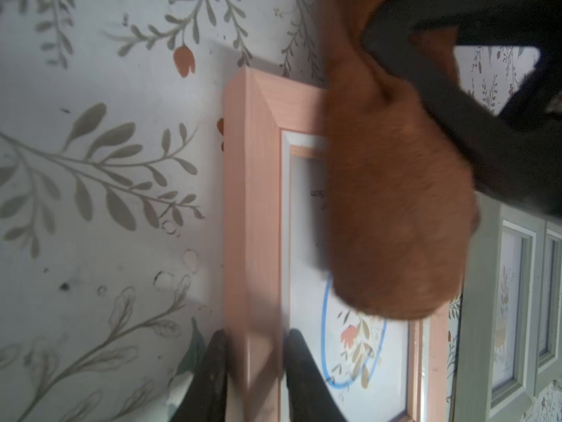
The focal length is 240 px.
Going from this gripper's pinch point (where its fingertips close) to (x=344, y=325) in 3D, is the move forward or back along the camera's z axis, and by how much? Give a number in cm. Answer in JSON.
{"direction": "forward", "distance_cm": 2.2}

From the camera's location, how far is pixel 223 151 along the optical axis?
0.09 meters

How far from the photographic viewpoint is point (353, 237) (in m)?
0.09

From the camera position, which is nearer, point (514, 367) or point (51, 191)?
point (51, 191)

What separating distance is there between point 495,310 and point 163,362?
0.24 meters

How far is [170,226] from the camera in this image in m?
0.08

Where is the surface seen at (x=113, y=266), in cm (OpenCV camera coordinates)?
(-5.4, 1.7, 7.2)

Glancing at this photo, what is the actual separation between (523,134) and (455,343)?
0.18 meters

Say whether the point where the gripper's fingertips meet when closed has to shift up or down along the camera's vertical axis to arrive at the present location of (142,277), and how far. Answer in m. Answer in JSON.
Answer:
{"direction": "up", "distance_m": 0.028}

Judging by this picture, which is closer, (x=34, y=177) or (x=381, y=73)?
(x=34, y=177)

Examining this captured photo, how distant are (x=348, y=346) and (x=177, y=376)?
0.261 feet

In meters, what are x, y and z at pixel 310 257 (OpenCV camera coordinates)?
(0.012, 0.019, 0.103)

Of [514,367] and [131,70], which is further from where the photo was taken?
[514,367]

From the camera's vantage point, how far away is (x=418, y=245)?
8.1 cm

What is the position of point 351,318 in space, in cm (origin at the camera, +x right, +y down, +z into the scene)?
(3.4, 5.0, 12.2)

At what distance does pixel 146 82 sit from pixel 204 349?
0.09 meters

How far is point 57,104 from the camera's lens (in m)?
0.06

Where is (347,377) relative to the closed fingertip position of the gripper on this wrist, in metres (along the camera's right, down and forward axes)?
(0.040, 0.027, 0.024)

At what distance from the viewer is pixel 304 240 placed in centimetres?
10.1

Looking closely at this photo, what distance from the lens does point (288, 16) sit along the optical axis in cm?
10.6

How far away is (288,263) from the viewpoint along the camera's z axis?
88 millimetres

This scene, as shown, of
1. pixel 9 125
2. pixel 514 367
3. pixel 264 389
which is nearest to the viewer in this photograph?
pixel 9 125

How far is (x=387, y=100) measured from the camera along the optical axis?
0.285 feet

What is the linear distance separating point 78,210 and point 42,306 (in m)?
0.03

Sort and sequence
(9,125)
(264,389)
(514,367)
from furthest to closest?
(514,367), (264,389), (9,125)

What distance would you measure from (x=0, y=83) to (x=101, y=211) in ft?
0.13

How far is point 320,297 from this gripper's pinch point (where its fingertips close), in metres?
0.03
